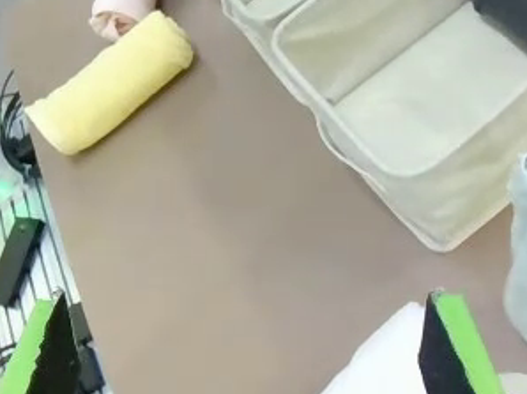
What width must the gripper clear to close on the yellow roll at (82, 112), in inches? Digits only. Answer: 3.3
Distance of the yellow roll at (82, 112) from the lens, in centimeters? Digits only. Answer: 77.9
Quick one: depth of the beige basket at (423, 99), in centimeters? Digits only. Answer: 63.5
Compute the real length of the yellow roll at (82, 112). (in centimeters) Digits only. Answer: 21.6
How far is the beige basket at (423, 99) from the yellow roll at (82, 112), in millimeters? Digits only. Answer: 407
